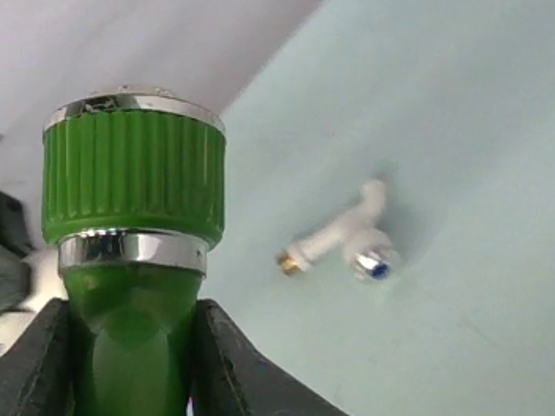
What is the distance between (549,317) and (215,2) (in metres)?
0.462

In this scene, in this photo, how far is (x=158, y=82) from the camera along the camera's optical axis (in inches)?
29.64

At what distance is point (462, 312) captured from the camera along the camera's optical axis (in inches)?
20.45

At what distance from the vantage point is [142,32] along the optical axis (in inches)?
28.06

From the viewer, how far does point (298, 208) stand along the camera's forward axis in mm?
643

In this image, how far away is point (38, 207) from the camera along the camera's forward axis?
738mm

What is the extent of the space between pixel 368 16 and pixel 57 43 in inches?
12.36

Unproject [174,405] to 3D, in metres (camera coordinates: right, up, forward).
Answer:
(-0.018, -0.035, 0.117)

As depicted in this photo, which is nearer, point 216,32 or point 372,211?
point 372,211

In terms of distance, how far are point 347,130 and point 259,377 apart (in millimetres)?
574

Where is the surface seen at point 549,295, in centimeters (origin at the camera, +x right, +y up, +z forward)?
(17.7, -5.9, 49.6)

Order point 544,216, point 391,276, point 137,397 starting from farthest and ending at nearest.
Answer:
point 391,276 > point 544,216 > point 137,397

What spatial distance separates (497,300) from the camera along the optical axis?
1.680 feet

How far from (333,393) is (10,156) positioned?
413mm

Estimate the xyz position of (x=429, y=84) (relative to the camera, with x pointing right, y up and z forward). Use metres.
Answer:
(0.128, 0.108, 0.638)

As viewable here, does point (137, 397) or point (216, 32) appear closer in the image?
point (137, 397)

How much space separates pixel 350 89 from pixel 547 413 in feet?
1.128

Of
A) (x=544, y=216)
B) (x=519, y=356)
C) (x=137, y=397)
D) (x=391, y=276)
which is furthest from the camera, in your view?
(x=391, y=276)

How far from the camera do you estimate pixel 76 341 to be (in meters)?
0.118

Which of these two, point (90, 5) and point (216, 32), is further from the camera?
point (216, 32)

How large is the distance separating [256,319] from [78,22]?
0.343 meters

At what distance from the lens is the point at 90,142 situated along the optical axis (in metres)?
0.121

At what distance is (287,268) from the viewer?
0.595 m
